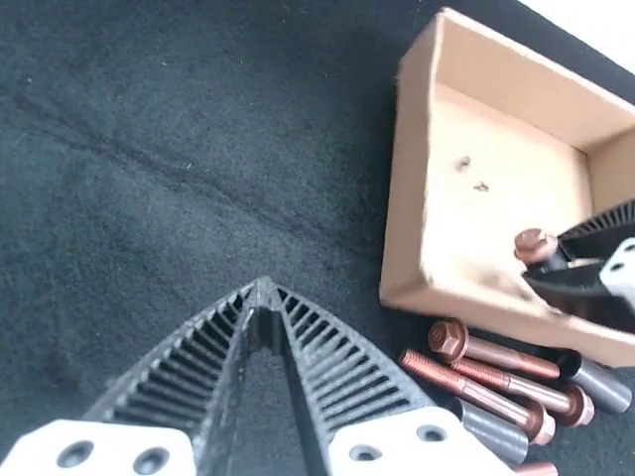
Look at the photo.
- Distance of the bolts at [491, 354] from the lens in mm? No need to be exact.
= 202
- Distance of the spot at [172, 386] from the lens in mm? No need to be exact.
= 88
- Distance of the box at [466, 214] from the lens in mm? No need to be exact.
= 243
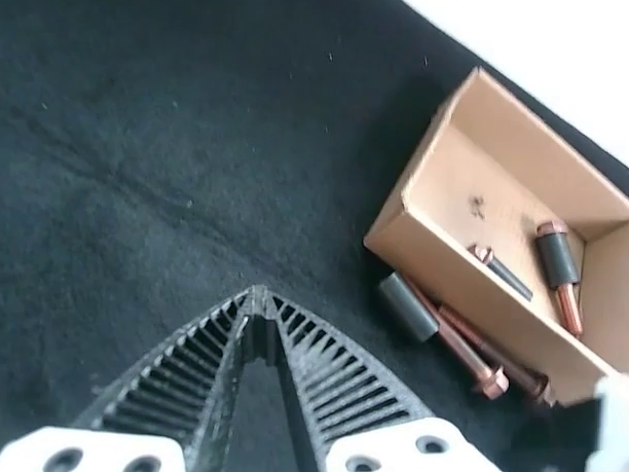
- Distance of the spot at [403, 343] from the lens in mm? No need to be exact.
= 221
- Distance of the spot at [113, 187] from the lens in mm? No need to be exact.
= 183
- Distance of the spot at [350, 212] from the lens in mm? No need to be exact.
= 240
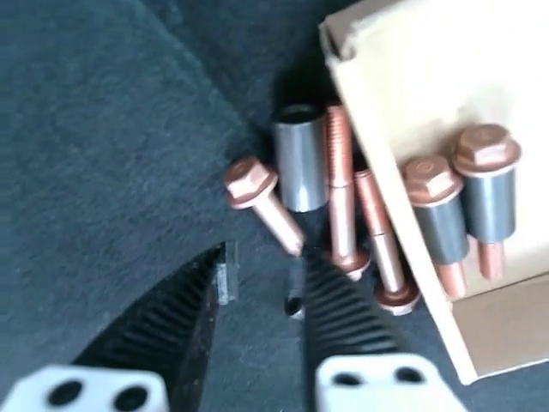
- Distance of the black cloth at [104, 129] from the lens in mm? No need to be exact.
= 142
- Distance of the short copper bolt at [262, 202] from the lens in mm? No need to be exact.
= 146
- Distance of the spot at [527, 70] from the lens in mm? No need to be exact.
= 122
